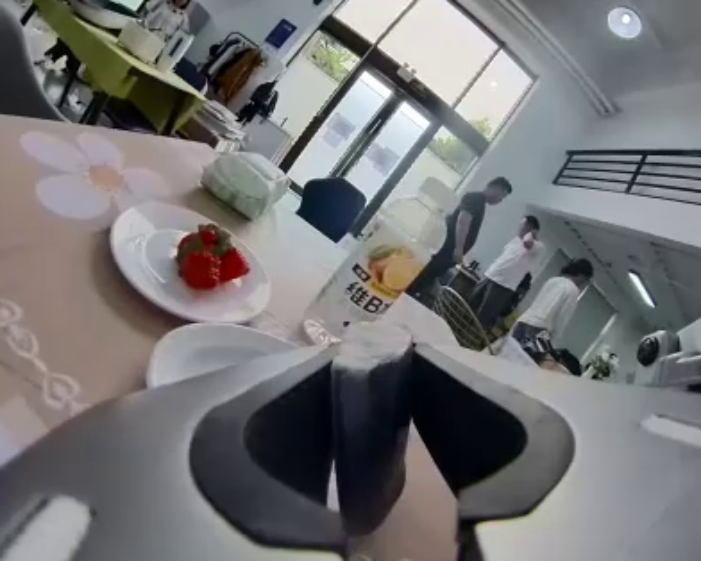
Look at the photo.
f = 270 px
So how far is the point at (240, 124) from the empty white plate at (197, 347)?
392 cm
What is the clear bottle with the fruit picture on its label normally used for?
Holding a drink
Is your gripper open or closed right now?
Your gripper is closed.
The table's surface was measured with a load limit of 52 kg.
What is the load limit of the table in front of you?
The table's load limit is 52 kg.
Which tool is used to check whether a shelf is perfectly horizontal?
A spirit level
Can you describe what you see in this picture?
A gripper is in front of a table with a plate of red food, another white plate and a clear bottle, while people stand in the background near large glass doors.
